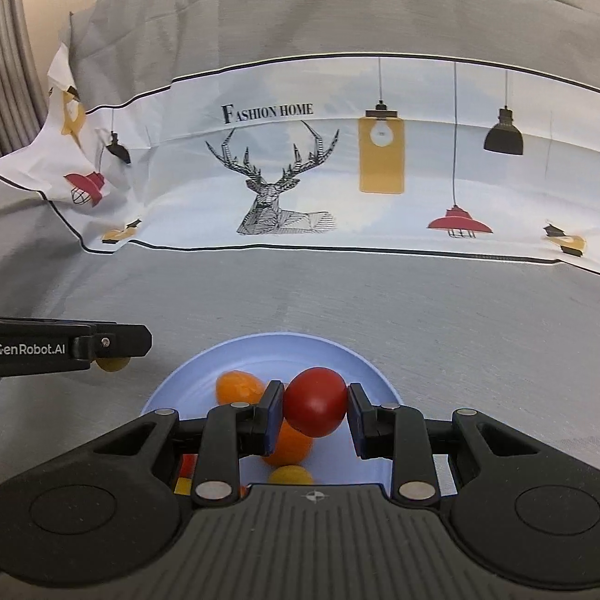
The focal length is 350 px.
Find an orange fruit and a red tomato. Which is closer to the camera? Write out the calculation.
Orange fruit: at (292, 447), depth ≈ 20.7 cm
Red tomato: at (315, 399), depth ≈ 13.2 cm
Comparison: 13.2 < 20.7
Answer: red tomato
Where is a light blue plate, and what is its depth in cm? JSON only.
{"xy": [269, 357], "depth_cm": 27.6}
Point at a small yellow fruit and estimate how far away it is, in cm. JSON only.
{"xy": [292, 473], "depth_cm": 19.8}
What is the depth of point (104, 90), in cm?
41.4
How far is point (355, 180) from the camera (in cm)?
45.0
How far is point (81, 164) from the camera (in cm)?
38.0
